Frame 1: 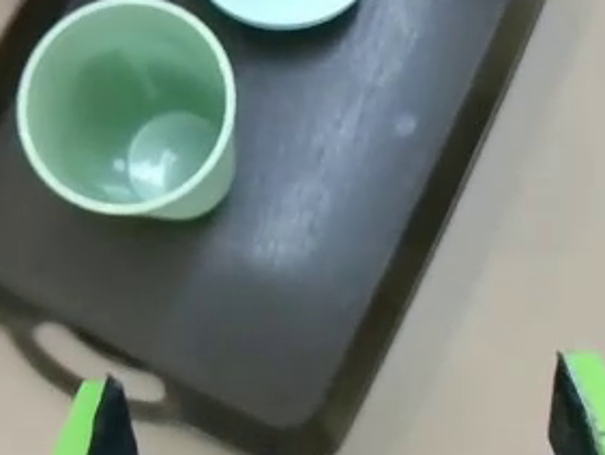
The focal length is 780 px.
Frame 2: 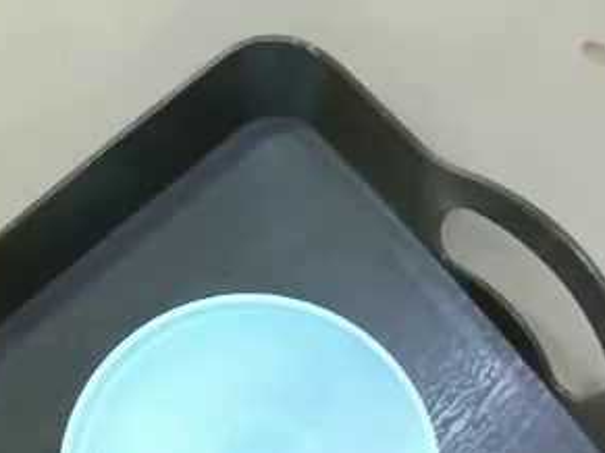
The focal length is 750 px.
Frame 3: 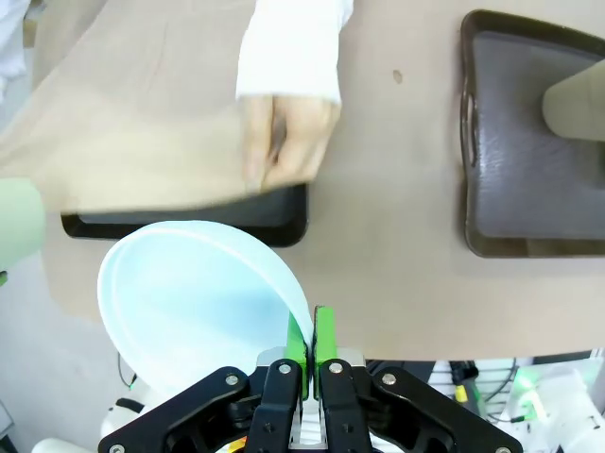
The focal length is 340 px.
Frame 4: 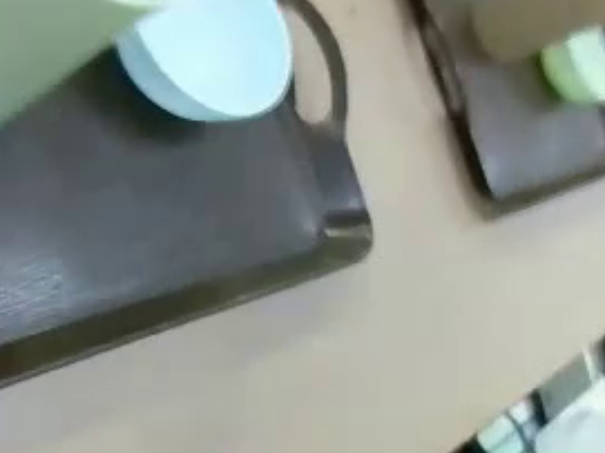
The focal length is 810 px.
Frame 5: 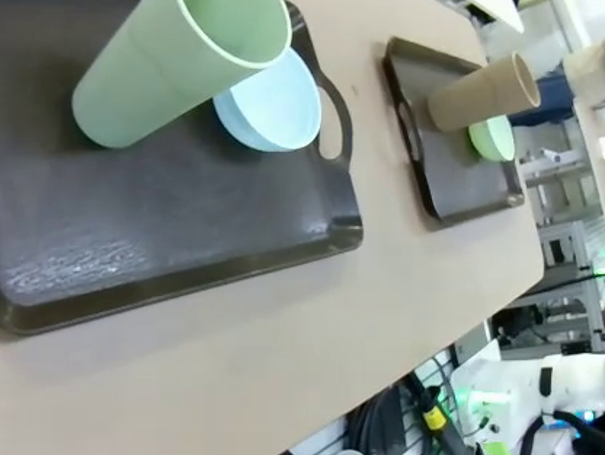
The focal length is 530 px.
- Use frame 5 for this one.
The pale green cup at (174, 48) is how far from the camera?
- 10.9 inches
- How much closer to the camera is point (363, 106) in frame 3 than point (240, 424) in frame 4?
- 3.8 inches
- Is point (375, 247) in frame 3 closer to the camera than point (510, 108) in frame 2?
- no
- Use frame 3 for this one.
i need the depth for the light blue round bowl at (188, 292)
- 6.5 inches
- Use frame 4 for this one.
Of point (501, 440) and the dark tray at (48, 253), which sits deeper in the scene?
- point (501, 440)
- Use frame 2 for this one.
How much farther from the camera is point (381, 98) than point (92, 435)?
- 3.5 inches
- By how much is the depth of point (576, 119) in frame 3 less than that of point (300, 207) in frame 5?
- 10.7 inches
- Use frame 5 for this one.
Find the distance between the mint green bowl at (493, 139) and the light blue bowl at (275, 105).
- 20.0 inches
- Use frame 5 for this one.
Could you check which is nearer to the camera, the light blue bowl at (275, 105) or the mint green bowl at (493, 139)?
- the light blue bowl
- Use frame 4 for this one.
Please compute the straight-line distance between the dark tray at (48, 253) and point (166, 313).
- 2.8 inches
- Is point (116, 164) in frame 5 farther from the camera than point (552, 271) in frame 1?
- no
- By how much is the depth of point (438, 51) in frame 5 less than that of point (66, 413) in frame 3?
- 46.6 inches
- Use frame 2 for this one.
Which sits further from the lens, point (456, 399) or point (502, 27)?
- point (502, 27)
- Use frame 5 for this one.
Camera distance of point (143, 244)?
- 15.3 inches
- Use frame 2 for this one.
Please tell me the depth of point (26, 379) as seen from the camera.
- 10.8 inches
